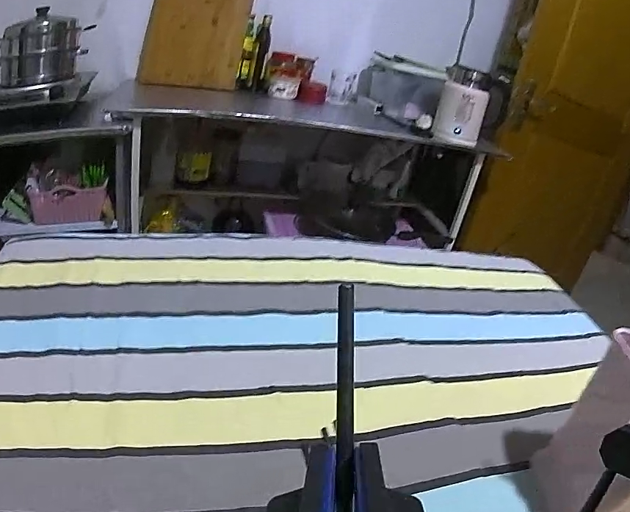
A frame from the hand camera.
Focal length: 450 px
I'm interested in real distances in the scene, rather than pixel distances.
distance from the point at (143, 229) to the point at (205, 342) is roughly 110 cm
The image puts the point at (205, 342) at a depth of 38 cm.
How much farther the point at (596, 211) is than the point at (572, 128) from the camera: 29 cm.
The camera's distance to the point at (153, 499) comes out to 24 cm.
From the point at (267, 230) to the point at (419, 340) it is 106 cm.
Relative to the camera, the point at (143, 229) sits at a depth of 137 cm.
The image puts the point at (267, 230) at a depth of 145 cm.
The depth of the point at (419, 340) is 43 cm.
